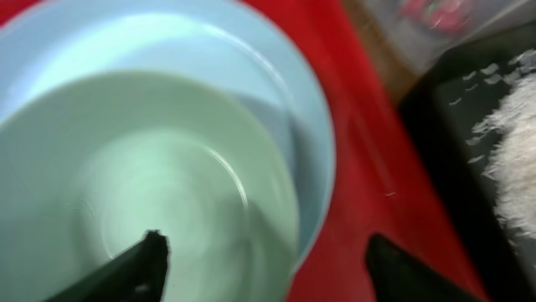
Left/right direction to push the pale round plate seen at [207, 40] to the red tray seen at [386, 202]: right.
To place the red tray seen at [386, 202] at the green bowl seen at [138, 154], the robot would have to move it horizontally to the left in the image.
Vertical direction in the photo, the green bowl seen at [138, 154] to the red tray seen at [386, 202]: down.
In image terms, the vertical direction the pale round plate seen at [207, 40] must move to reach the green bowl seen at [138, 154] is down.
